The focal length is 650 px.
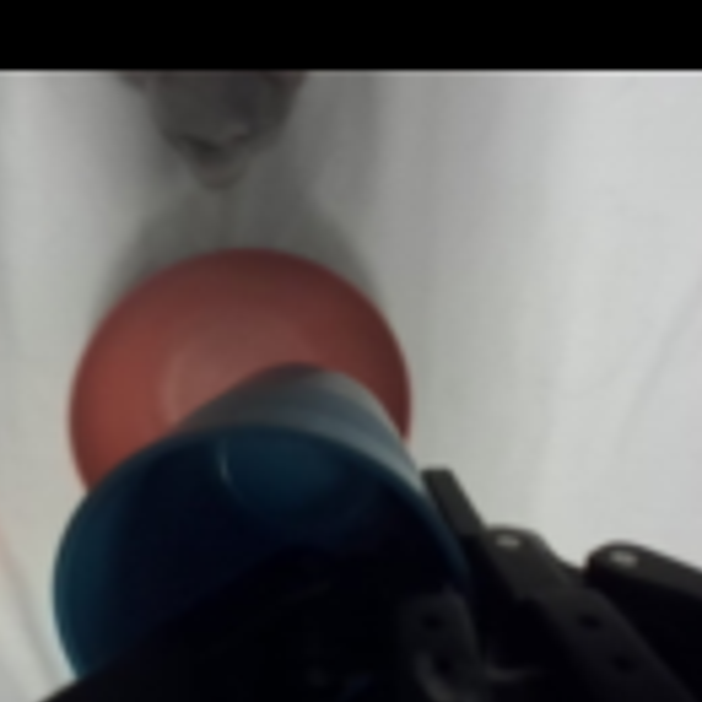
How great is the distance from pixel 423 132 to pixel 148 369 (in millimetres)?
203

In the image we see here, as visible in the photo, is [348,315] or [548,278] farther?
[548,278]

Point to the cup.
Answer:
(245, 537)

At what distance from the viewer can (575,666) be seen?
0.264ft

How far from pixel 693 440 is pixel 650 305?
0.103 m

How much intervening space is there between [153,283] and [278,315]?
0.279 feet

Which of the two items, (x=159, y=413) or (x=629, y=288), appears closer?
(x=159, y=413)

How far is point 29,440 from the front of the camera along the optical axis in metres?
0.360

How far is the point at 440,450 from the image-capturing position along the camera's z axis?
417 millimetres

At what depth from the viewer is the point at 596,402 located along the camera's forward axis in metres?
0.435

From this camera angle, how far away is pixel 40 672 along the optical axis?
15.07 inches

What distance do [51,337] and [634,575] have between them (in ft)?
1.076

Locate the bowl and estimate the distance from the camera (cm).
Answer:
(234, 359), 37.6 cm

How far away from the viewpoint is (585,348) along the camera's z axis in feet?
1.400

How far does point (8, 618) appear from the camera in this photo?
37.3 centimetres

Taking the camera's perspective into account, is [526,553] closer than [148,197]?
Yes

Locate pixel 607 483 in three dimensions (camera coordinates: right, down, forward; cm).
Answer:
(17.4, 9.1, 44.8)

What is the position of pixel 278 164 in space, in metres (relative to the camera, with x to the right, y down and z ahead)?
(-0.040, -0.101, 0.367)

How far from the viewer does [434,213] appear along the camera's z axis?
391mm
